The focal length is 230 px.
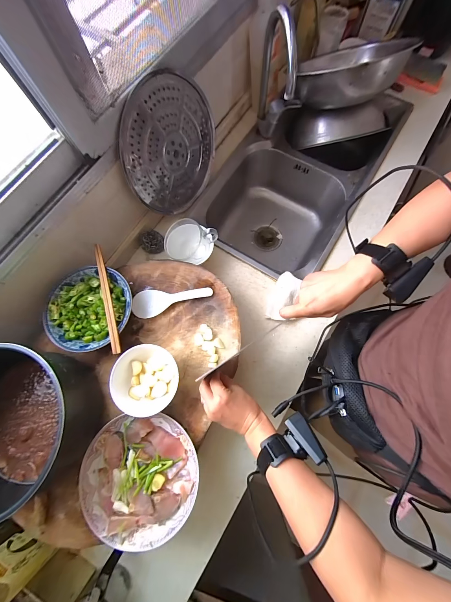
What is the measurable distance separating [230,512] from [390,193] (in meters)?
0.889

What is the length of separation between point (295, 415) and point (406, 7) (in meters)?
1.166

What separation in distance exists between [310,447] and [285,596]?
18.95 inches

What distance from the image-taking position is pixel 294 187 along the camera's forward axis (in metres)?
0.835

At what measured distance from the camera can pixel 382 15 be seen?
71.3 centimetres

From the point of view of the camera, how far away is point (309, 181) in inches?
30.57

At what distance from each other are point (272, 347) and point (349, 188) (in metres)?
0.533

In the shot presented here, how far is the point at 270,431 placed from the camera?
1.174ft

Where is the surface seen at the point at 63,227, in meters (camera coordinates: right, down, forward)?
(-0.313, -0.142, 0.452)

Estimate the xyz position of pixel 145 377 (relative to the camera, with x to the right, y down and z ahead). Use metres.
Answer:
(-0.151, 0.145, 0.443)

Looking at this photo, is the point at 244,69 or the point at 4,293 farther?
the point at 244,69

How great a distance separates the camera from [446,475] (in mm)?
284

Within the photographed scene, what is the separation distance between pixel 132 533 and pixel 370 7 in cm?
141.5

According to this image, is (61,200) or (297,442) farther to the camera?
(61,200)

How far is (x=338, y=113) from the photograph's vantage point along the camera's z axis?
66.5 cm

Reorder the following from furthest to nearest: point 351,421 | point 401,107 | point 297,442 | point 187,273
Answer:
point 401,107 → point 187,273 → point 351,421 → point 297,442

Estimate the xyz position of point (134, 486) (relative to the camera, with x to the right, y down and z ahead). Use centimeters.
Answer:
(-15.2, 31.1, 39.4)

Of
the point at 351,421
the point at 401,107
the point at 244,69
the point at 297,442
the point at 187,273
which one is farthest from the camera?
the point at 401,107

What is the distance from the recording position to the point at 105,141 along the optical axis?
0.433 m

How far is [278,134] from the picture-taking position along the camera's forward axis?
28.69 inches

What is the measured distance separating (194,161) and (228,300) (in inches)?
15.40

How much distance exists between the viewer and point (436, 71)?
2.438 ft

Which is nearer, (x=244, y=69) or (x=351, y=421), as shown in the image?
(x=351, y=421)
